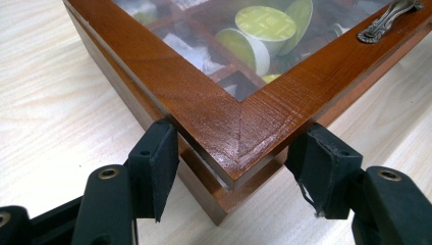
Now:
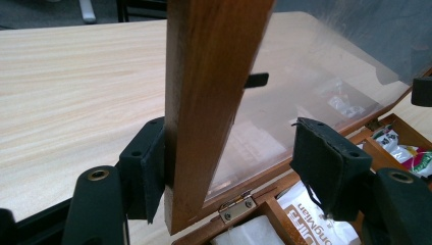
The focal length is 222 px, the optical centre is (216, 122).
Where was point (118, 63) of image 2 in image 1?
out of view
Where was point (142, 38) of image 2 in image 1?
out of view
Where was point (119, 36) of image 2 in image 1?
out of view
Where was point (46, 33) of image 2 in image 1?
out of view
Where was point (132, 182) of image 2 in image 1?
on the gripper
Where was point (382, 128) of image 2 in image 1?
out of view
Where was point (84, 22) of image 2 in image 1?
out of view
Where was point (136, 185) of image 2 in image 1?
on the gripper
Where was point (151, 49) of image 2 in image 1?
out of view
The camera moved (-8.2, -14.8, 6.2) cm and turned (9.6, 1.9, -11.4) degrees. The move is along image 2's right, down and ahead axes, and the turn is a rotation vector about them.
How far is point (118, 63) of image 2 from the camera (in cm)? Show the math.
Match in image 1: out of view, so can't triangulate
Estimated depth: about 27.0 cm
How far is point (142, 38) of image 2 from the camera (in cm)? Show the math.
Match in image 1: out of view, so can't triangulate
Estimated depth: about 31.7 cm
